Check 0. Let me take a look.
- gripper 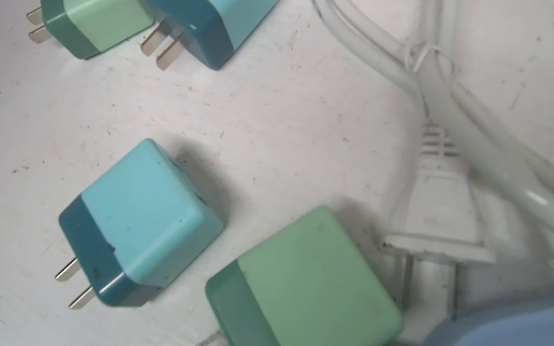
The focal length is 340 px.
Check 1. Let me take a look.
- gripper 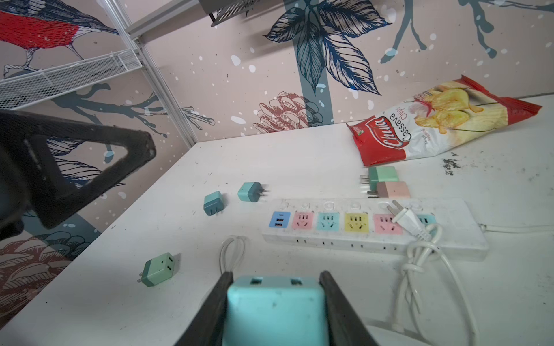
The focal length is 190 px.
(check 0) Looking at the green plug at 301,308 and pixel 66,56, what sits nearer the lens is the green plug at 301,308.
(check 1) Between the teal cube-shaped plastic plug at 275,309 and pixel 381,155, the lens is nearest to the teal cube-shaped plastic plug at 275,309.
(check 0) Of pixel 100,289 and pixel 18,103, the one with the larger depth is pixel 18,103.
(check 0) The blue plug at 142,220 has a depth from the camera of 11.1 cm.
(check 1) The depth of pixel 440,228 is 22.8 cm.
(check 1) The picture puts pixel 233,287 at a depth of 7.9 cm.
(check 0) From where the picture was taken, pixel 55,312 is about 13.3 cm away.
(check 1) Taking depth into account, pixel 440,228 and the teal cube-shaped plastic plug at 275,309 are 24.7 cm apart.
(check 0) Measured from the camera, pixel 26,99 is 17.4 cm away.
